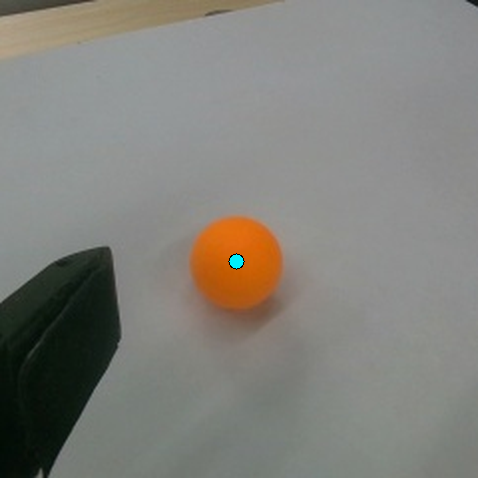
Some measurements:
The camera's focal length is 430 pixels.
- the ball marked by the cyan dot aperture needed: 4 centimetres.
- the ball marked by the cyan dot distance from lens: 17 centimetres.
